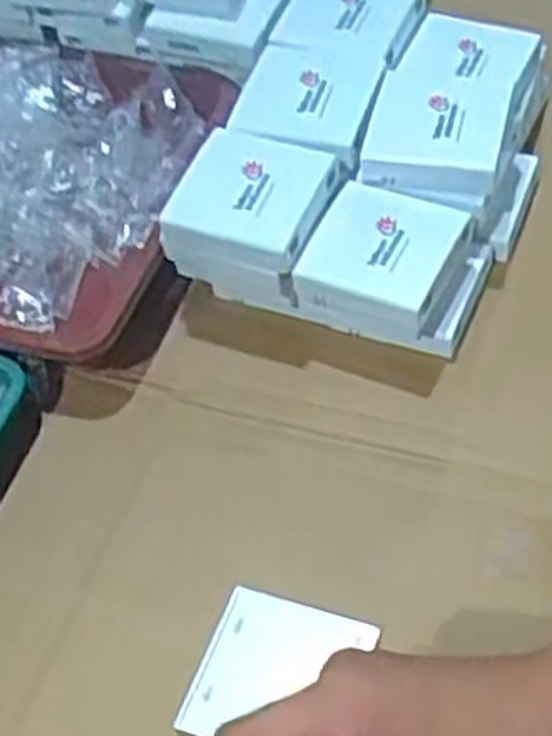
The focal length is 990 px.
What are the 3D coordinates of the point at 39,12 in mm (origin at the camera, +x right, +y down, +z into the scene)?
(-169, -252, 760)

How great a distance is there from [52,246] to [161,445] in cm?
17.2

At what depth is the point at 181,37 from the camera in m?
0.729

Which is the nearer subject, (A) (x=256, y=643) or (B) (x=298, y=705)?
(B) (x=298, y=705)

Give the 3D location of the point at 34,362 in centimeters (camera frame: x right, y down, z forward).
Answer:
(-15.2, -0.2, 63.8)

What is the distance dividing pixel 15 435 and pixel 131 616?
0.130 m

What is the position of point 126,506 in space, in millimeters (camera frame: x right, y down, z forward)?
(-92, 86, 608)

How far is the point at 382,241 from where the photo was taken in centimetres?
61.1

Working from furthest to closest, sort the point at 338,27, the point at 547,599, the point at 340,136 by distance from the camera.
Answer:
the point at 338,27 → the point at 340,136 → the point at 547,599

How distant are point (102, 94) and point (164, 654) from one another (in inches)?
15.95

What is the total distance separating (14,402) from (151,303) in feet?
0.367

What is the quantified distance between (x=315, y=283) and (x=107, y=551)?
206mm

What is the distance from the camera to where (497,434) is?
23.58 inches

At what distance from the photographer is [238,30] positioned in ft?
2.333

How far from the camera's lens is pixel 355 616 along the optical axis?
530mm

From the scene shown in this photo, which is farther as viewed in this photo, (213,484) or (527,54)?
(527,54)

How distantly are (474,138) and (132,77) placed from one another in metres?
0.264

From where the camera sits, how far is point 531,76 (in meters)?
0.715

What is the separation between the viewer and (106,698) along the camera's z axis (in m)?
0.567

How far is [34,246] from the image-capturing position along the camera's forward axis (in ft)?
2.289

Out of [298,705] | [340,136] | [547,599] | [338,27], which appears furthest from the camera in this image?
[338,27]

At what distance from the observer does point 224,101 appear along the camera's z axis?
730 mm

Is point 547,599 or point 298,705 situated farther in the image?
point 547,599
